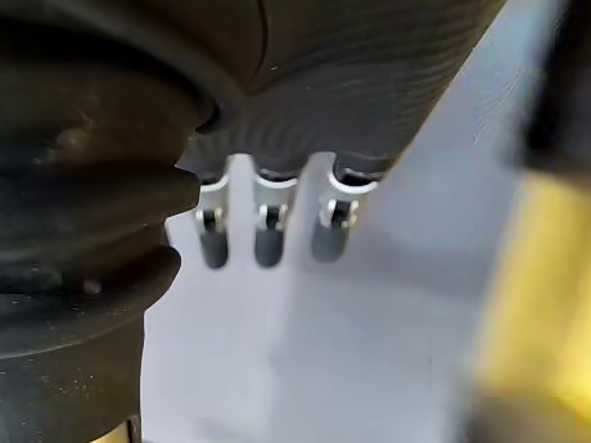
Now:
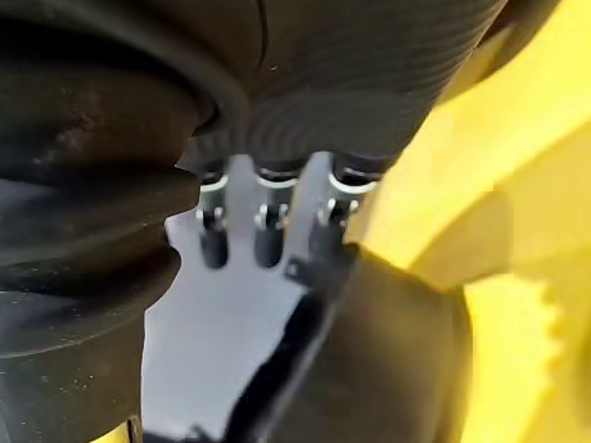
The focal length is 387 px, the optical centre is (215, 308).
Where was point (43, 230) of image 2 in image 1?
on the gripper
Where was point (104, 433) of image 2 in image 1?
on the gripper
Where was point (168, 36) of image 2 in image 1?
on the gripper
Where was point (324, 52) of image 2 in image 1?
on the gripper
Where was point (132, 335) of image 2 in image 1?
on the gripper
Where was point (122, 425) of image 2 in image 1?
on the gripper
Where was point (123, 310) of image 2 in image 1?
on the gripper
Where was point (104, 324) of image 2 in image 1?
on the gripper
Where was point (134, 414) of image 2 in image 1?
on the gripper
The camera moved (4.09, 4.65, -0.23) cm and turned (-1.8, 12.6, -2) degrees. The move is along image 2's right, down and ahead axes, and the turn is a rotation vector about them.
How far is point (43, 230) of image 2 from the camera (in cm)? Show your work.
In image 1: it moves with the camera, so can't triangulate
Estimated depth ≈ 4.6 cm
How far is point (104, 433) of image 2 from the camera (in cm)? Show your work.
In image 1: it moves with the camera, so can't triangulate
Estimated depth ≈ 7.6 cm
